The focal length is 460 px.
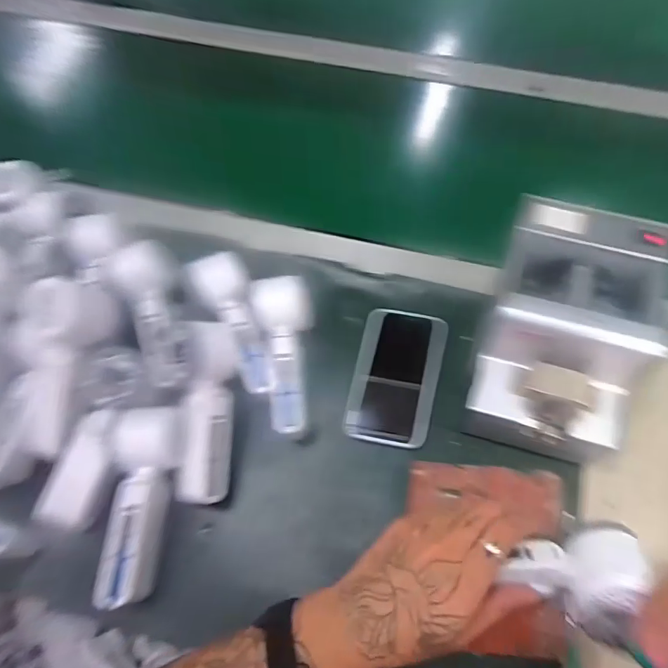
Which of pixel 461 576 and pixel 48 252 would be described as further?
pixel 48 252

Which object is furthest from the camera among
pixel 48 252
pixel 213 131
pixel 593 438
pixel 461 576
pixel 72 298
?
pixel 213 131

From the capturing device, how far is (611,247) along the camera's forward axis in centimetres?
34.5

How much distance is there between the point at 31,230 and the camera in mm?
533

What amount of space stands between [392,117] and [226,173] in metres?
0.513

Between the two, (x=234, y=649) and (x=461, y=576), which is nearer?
(x=461, y=576)

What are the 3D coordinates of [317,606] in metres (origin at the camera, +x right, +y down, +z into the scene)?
(-0.011, 0.189, 0.304)

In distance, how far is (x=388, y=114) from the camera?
134.0cm

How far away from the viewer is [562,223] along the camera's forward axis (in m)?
0.356

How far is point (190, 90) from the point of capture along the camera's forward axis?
1.085 meters

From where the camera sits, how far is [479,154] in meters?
1.403

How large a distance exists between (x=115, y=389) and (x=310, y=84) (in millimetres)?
1038

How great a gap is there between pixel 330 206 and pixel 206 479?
108.6 cm

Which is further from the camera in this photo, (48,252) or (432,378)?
(48,252)

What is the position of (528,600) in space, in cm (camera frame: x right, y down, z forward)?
(14.2, 19.4, 29.9)

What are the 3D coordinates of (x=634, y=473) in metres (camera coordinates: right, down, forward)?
(0.288, 0.132, 0.391)

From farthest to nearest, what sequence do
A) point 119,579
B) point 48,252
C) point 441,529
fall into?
point 48,252 → point 119,579 → point 441,529

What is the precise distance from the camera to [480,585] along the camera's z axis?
0.273 metres

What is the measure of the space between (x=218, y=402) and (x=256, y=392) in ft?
0.115

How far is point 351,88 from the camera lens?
1276mm

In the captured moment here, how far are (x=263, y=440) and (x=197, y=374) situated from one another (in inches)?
3.77

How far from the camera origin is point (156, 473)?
432 mm

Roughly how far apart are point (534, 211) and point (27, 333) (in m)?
0.461
